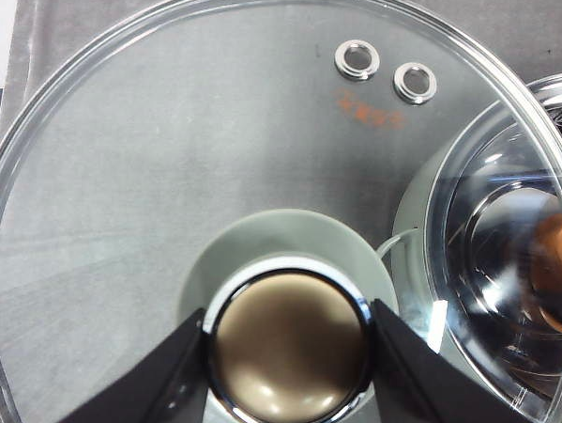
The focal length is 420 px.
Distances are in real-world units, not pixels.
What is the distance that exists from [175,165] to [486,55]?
365 mm

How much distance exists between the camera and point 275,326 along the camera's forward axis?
0.10 metres

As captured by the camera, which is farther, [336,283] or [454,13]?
[454,13]

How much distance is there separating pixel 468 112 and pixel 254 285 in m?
0.40

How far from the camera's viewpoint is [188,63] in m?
0.49

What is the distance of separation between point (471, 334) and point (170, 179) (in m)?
0.33

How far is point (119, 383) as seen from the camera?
0.08m

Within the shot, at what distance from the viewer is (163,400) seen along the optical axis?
0.278 feet

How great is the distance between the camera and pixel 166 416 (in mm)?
87

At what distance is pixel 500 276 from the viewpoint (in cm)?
37.2

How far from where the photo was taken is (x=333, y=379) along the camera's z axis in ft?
0.34

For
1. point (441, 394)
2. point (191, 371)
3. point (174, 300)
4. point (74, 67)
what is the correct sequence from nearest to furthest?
point (441, 394)
point (191, 371)
point (74, 67)
point (174, 300)

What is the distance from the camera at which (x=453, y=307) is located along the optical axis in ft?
0.90

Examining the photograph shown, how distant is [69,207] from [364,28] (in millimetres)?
373

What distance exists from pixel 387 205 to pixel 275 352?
13.46 inches

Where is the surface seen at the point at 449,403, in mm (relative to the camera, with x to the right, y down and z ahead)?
(30, 34, 75)

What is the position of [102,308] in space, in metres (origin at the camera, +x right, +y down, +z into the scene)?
(-0.181, 0.099, 0.442)

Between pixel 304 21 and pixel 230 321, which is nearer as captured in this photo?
pixel 230 321

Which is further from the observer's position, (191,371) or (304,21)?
(304,21)

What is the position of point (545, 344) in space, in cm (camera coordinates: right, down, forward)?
(22.3, 11.2, 35.3)

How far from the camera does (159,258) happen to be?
44.6cm

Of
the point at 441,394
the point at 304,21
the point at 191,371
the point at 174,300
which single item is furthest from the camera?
the point at 304,21

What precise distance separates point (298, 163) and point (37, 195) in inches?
11.30
